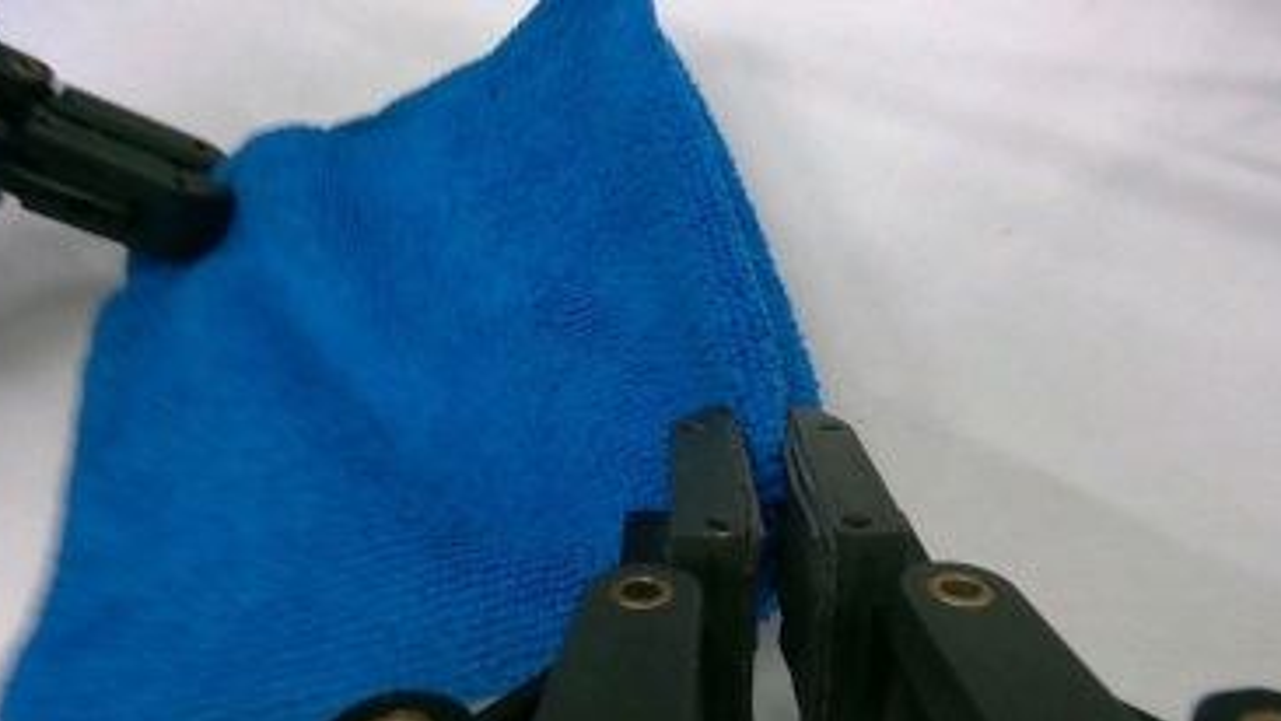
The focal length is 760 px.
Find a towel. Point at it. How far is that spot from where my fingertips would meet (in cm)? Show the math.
Where the fingertips would meet: at (748, 463), depth ≈ 11.2 cm
Towel: at (386, 393), depth ≈ 15.9 cm
Ahead = object depth − fingertip depth = 15.9 − 11.2 = 4.7 cm
Right of the fingertips ≈ -7.2 cm
Down from the fingertips ≈ -1.2 cm
Distance = √(ahead² + right² + down²) = √(4.7² + (-7.2)² + (-1.2)²) = 8.7 cm
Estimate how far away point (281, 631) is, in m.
0.123
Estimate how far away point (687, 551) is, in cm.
7.5
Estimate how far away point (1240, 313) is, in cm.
13.2
